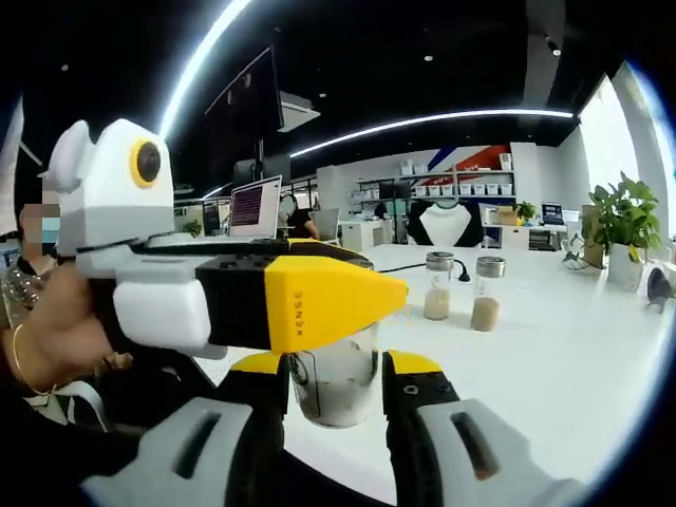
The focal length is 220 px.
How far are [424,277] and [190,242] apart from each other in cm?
64.0

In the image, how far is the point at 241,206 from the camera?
0.88 meters

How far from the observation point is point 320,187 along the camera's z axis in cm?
622.3

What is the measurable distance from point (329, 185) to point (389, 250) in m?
5.36

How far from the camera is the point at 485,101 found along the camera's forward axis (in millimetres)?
2470

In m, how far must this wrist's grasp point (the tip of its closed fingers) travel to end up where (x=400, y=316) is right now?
0.32

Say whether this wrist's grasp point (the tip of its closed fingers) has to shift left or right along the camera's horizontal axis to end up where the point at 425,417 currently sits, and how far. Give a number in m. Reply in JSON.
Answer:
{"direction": "right", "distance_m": 0.016}

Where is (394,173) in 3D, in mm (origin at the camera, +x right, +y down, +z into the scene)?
(1471, -1971, 5202)

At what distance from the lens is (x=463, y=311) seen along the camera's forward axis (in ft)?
1.29

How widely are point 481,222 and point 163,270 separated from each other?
1.35 m

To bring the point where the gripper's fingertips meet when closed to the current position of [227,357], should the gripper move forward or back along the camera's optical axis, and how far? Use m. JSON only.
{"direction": "forward", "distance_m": 0.169}

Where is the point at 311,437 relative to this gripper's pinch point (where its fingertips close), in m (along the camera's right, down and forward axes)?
(-0.036, 0.127, 0.033)

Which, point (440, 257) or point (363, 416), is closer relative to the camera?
point (363, 416)

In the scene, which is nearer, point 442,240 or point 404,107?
point 442,240

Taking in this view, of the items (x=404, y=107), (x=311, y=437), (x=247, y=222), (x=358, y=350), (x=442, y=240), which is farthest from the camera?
(x=404, y=107)

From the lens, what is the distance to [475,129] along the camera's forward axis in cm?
369.4

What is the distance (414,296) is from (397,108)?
152.76 inches

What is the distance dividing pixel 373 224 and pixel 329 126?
213.5 cm

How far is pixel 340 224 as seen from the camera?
147.18 inches

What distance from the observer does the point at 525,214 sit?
210.6 cm

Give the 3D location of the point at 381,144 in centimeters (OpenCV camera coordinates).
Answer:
(117.6, -276.7, 513.0)

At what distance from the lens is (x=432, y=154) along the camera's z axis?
15.316 feet

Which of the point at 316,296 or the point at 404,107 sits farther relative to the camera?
the point at 404,107

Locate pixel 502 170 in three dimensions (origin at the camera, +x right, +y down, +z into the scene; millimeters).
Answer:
(3526, -1733, 3499)

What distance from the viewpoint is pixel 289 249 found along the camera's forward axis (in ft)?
0.39

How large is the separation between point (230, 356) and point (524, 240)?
2.97 m

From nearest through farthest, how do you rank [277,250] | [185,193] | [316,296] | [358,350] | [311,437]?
1. [316,296]
2. [358,350]
3. [277,250]
4. [311,437]
5. [185,193]
